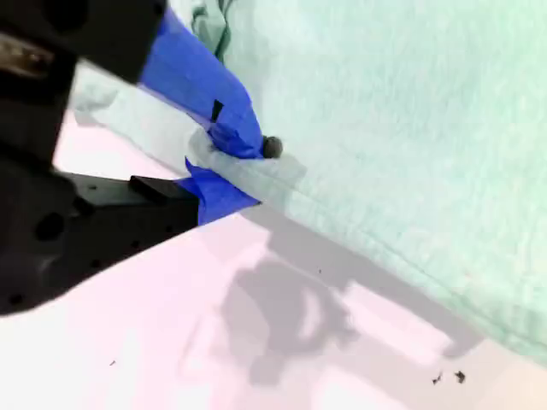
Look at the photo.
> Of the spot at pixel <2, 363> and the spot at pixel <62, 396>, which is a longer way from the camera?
Probably the spot at pixel <2, 363>.
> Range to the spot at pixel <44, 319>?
9.3 in or so.
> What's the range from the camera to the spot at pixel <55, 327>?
Roughly 9.0 in from the viewpoint.
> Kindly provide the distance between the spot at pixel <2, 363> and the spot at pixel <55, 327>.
The distance is about 2.2 in.
